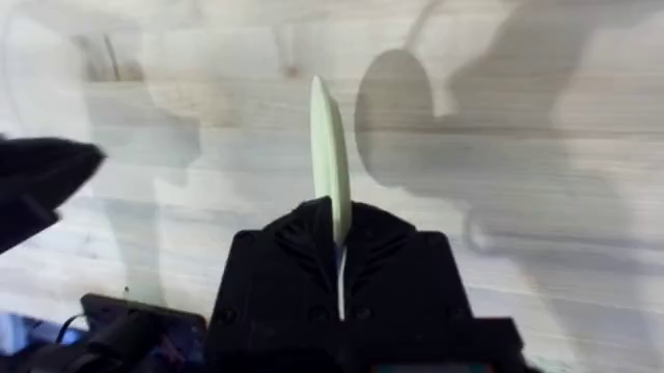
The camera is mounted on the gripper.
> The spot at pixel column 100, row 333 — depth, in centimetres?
46.3 cm
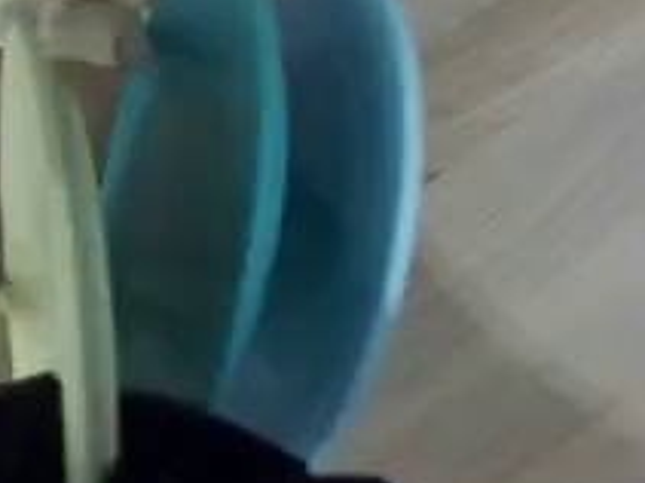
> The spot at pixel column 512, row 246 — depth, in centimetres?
33.0 cm
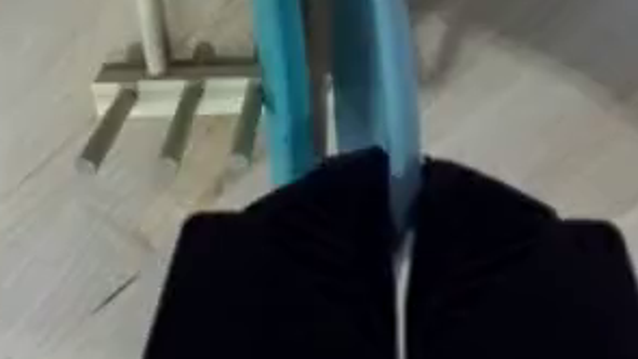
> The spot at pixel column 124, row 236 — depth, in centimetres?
36.9 cm
